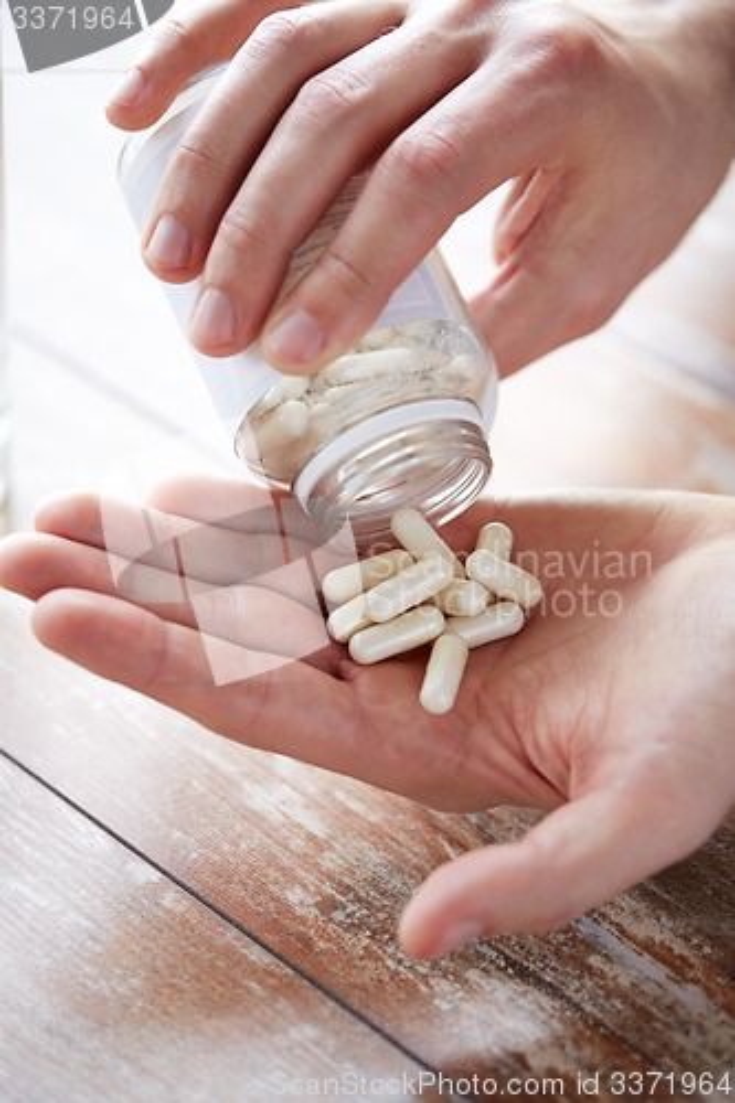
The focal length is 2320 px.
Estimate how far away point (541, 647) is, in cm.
50.3
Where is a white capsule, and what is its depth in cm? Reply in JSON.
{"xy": [398, 636], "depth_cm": 50.6}
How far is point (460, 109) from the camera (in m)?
0.502
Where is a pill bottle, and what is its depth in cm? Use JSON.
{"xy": [363, 393], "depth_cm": 49.5}
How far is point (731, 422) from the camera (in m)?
0.634
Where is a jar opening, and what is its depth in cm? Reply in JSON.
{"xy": [400, 475], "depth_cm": 53.2}
